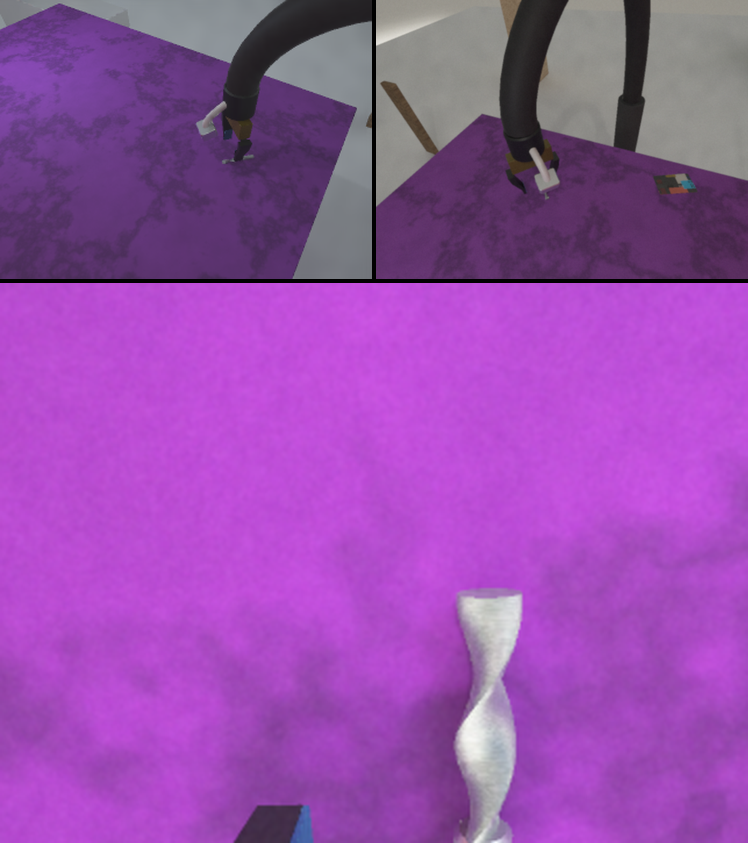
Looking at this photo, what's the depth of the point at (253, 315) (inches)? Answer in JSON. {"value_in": 4.6}
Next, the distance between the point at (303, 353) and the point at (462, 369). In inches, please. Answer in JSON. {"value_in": 0.9}
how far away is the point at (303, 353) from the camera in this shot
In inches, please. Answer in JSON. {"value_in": 4.6}
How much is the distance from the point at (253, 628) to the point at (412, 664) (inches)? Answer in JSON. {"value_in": 1.0}
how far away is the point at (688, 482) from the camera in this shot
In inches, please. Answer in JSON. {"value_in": 4.4}
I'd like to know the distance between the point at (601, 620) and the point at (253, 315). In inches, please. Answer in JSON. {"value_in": 2.7}
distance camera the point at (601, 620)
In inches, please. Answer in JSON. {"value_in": 4.8}
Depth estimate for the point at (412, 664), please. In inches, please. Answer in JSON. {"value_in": 5.1}
